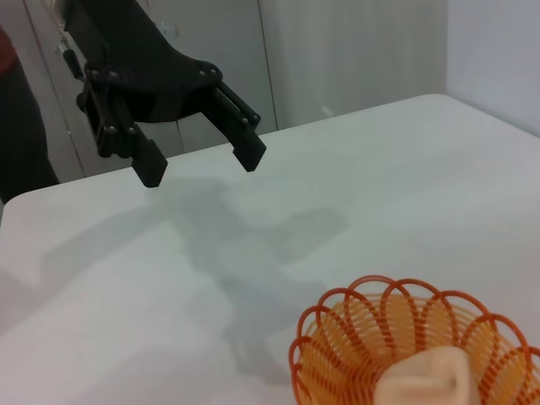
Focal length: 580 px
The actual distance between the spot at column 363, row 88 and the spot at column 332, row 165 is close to 2.3 feet.
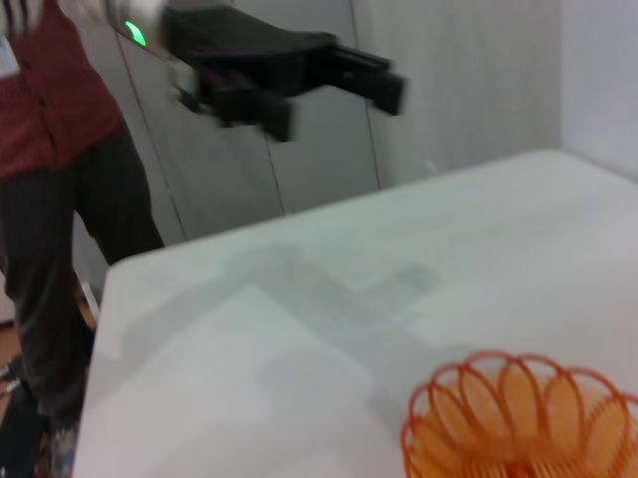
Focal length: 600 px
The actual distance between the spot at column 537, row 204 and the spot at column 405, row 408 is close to 1.2 feet.
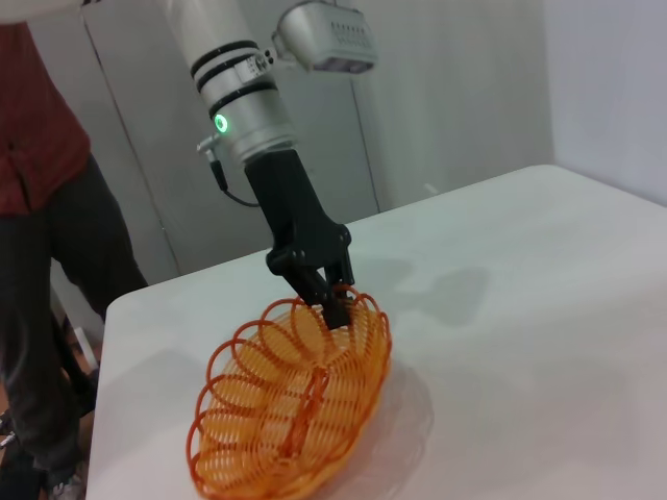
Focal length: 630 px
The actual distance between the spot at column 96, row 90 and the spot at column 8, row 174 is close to 2.4 feet.
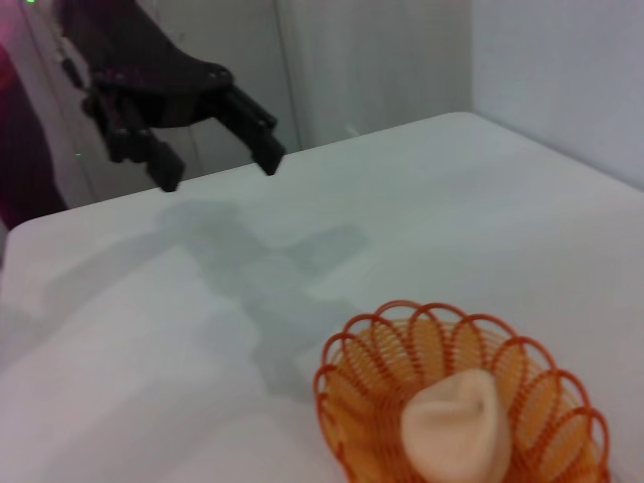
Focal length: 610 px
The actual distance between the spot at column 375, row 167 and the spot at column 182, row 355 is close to 1.2 feet.
